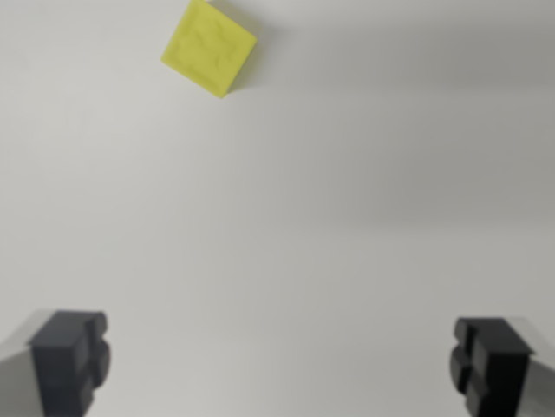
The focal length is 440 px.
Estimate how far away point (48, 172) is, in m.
0.41
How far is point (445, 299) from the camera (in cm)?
47.5
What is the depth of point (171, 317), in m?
0.47
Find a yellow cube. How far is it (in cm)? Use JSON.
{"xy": [209, 48], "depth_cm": 33.3}
